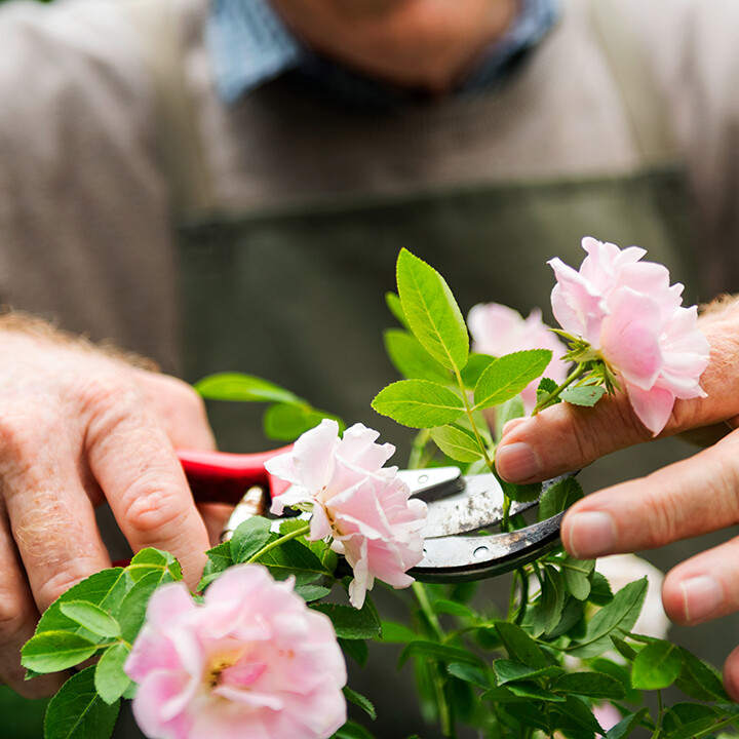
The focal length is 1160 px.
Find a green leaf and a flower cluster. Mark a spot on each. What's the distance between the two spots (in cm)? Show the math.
Green leaf: pixel (432, 311), depth ≈ 37.4 cm
Flower cluster: pixel (633, 325), depth ≈ 34.3 cm
Gap across the image ≈ 5.8 cm
Depth gap = 37.4 - 34.3 = 3.1 cm
Total distance = sqrt(gap across the image^2 + depth gap^2) = sqrt(5.8^2 + 3.1^2) = 6.6 cm
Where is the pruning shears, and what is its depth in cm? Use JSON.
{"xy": [430, 483], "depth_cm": 42.7}
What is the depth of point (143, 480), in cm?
42.4
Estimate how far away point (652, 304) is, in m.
0.341
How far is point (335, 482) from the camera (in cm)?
34.6
